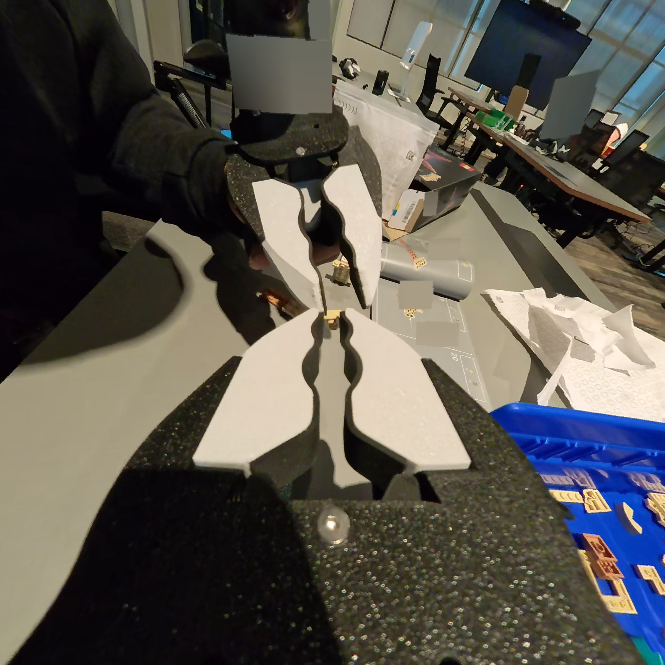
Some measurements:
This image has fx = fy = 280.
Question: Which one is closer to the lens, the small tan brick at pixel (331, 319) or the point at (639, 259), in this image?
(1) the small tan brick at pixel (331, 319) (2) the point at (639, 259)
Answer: 1

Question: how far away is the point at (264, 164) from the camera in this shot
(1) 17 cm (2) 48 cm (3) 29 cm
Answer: 1

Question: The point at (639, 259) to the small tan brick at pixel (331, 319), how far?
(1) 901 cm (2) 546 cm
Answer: 2

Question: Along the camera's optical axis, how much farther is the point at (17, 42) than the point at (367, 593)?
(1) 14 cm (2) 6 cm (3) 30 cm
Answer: 1

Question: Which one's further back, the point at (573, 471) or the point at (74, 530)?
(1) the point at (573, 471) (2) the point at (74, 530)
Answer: 1

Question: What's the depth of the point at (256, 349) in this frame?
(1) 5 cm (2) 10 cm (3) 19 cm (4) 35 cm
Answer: 2

